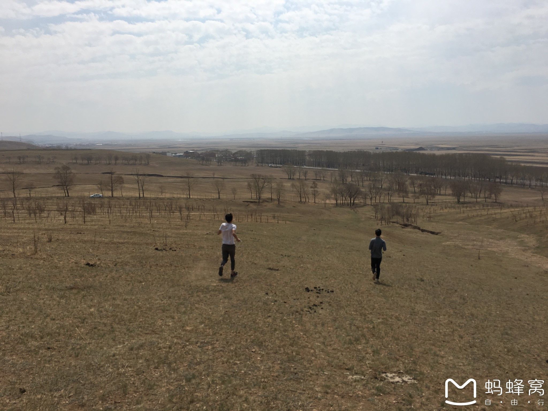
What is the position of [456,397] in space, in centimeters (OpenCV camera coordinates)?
(393, 415, 770)

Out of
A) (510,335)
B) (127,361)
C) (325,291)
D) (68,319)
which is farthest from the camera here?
(325,291)

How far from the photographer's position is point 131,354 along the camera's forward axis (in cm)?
812

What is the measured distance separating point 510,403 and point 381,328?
3.90m

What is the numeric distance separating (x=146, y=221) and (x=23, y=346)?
21.5m

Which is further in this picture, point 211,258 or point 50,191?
point 50,191

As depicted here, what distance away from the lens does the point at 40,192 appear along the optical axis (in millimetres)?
67875

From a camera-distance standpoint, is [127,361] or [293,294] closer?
[127,361]

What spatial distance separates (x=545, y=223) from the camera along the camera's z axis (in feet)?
135

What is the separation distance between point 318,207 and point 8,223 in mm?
50882

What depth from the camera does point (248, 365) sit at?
809 cm

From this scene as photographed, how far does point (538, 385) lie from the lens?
8555 millimetres

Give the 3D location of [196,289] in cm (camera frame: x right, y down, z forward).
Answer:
(-285, 307, 1304)

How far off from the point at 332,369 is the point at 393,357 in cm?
201

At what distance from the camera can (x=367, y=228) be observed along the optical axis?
141ft

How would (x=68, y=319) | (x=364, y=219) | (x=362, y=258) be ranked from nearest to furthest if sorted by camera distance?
(x=68, y=319) < (x=362, y=258) < (x=364, y=219)

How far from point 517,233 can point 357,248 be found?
2597 cm

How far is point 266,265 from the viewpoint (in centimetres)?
1758

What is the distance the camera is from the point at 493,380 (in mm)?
8672

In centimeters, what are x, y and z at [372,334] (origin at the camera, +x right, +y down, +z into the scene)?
(292, 385, 1062)

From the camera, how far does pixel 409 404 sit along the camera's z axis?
284 inches

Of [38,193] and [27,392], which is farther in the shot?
[38,193]

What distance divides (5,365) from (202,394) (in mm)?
4016
